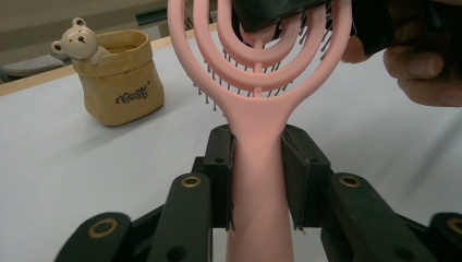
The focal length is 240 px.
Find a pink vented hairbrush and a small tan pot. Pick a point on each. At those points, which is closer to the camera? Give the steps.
Pink vented hairbrush: at (257, 137), depth: about 8.3 cm
Small tan pot: at (121, 81), depth: about 22.6 cm
Depths: 8.3 < 22.6
Closer to the camera: pink vented hairbrush
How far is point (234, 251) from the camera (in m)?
0.084
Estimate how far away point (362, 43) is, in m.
0.129
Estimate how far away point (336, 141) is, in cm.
22.9
